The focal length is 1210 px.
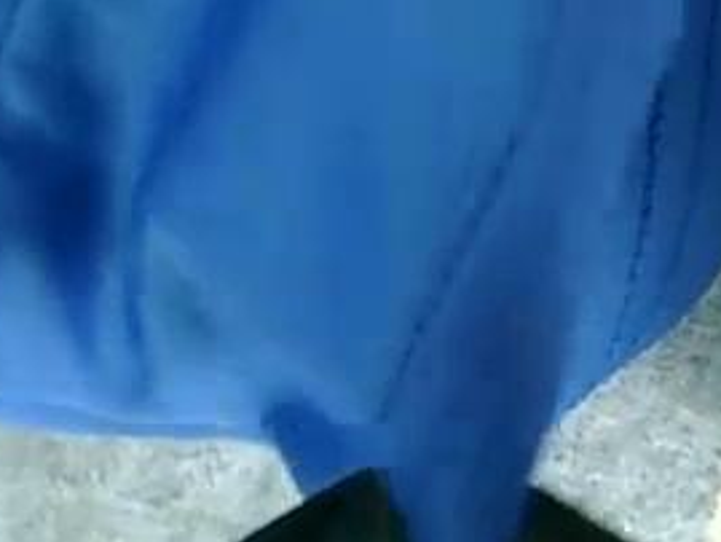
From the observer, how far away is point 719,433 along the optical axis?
0.597 ft

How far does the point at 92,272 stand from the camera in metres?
0.150

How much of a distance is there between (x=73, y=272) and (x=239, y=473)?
0.043 m

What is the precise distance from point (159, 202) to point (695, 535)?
0.101 meters

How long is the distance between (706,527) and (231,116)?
4.00 inches

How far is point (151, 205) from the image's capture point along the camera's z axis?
5.83 inches

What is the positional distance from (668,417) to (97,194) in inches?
3.53

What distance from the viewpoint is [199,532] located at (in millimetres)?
180

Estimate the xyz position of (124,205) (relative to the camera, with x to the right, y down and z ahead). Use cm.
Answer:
(-2.8, -0.8, 15.0)

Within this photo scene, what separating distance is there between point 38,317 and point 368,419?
0.041 metres

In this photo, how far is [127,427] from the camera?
0.168 meters

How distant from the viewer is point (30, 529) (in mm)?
176

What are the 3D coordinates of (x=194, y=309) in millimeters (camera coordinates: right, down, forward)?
(-20, 5, 149)

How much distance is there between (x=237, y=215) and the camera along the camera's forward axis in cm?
14.5

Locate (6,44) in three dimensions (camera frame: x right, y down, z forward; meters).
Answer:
(-0.042, -0.027, 0.151)

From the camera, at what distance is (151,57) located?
5.88 inches

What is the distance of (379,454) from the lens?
0.468ft

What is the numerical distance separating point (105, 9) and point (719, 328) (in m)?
0.097
